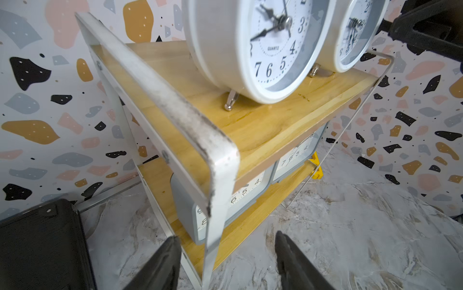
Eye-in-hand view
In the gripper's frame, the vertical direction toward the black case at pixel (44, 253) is down.
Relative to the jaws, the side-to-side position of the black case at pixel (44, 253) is 11.8 inches to the left.
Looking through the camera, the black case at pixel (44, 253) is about 10.3 inches away.
